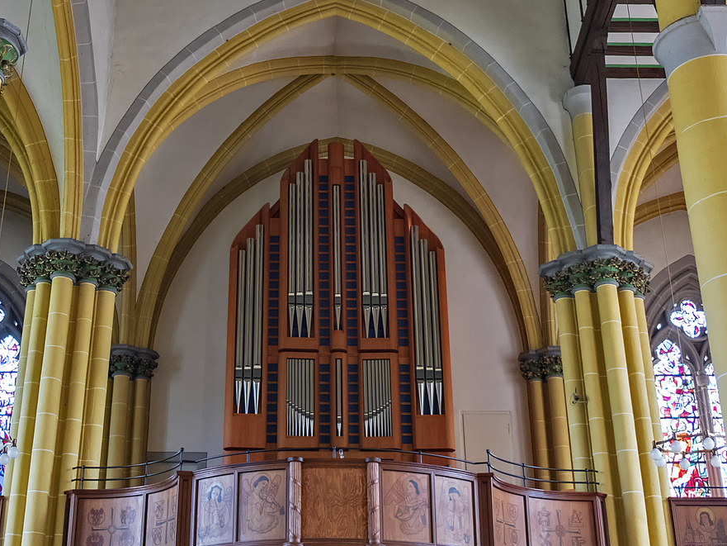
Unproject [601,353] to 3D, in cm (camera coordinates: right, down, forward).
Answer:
(297, 99, 1285)

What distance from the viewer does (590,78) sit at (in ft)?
44.1

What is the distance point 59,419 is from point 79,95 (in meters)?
4.04

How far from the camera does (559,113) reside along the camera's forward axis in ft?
45.0

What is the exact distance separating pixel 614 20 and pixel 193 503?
8.20 meters

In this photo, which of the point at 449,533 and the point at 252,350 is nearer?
the point at 449,533

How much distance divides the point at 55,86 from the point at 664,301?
1170 cm

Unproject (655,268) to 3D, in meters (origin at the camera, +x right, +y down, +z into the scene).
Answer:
(5.41, -0.09, 19.06)

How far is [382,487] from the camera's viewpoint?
11.0 meters

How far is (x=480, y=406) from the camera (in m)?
17.3

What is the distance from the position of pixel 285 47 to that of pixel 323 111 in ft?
7.94

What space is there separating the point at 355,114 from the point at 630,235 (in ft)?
19.5

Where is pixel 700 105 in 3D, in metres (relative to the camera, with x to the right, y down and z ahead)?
(2.32, -1.16, 7.06)

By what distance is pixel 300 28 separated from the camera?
575 inches

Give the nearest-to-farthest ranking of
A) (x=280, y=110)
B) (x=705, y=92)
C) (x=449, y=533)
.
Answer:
(x=705, y=92), (x=449, y=533), (x=280, y=110)

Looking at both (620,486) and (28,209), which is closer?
(620,486)

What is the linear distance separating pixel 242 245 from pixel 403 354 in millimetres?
3134

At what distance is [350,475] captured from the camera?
11.0 metres

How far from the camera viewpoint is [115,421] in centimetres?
1622

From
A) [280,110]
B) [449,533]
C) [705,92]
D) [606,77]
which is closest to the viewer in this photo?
[705,92]

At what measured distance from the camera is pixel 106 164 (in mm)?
13004

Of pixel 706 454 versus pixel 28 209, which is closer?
pixel 706 454

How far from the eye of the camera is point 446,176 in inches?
720
